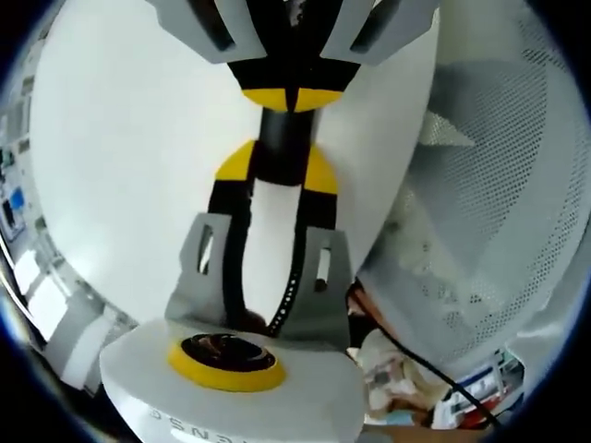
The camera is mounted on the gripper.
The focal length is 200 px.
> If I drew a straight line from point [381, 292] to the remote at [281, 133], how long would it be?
Roughly 0.19 meters.
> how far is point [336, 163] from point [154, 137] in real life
0.18 meters or so.
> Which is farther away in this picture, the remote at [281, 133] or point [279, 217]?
The farther one is point [279, 217].
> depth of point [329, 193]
0.12 meters, roughly.
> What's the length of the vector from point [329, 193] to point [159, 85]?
About 0.20 meters.
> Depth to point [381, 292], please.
Around 0.19 meters.
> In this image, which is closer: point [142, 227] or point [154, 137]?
That would be point [154, 137].
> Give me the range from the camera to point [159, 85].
Somewhere near 0.13 meters.
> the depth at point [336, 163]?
Roughly 0.16 meters.
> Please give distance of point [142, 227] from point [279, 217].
They're about 0.20 meters apart.
